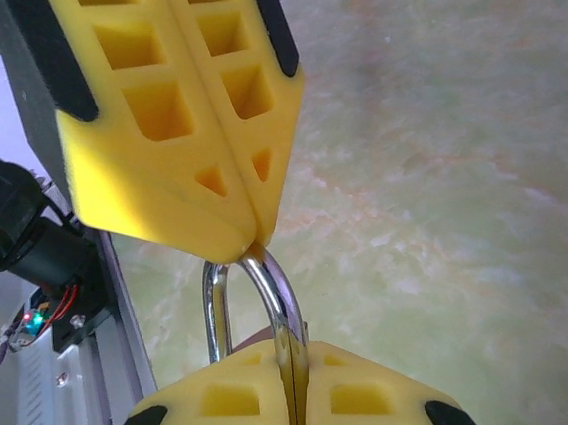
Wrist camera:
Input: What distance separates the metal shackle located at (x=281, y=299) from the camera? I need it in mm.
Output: Around 80 mm.
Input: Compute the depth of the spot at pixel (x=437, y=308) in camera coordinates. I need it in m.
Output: Around 0.207 m.
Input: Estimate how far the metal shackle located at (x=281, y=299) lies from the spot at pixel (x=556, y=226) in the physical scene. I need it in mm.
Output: Around 188 mm.
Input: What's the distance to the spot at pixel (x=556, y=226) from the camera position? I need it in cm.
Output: Around 20.0 cm.
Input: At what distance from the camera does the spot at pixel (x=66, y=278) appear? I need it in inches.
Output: Around 15.5 in.
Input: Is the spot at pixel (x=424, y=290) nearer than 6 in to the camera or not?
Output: Nope.
